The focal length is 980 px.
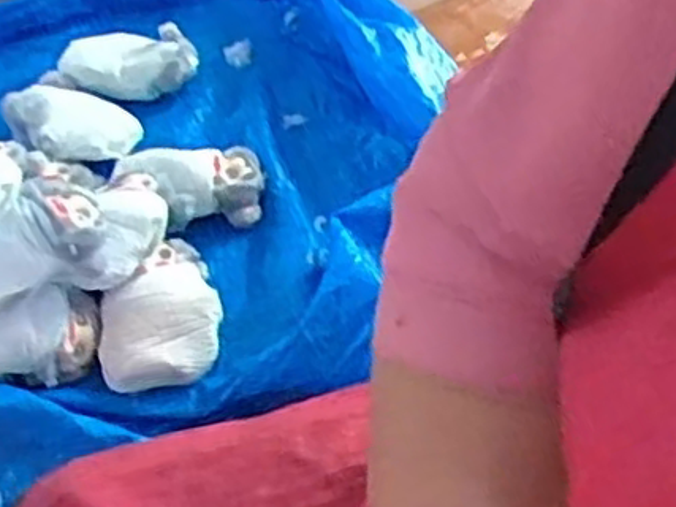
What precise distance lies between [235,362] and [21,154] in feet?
1.182

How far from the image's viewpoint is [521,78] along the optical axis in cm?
29.4

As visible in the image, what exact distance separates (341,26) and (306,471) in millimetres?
926

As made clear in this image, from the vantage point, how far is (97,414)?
3.039 feet

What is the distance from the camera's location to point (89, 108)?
1.203m

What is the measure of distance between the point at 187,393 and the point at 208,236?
0.216m

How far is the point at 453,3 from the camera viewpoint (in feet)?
4.916

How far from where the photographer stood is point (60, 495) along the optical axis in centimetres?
47.1

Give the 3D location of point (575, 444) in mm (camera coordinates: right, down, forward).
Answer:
(64, 51, 259)

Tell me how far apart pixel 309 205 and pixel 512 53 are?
2.747ft

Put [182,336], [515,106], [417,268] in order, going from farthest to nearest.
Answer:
[182,336], [417,268], [515,106]

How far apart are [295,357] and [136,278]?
0.203m

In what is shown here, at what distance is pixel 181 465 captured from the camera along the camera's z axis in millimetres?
480

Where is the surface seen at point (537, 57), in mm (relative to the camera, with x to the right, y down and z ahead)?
(59, -58, 292)

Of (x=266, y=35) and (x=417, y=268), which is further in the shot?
(x=266, y=35)

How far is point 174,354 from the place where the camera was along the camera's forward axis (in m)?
0.962

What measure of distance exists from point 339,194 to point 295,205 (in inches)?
2.24

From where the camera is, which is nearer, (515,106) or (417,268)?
(515,106)

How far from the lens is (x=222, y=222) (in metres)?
1.108

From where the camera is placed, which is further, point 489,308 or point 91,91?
point 91,91

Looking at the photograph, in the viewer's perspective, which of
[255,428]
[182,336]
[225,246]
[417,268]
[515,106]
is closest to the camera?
[515,106]

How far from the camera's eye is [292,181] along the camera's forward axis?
115.5 cm

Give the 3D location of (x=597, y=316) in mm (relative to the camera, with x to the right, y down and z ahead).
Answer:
(69, 17, 258)
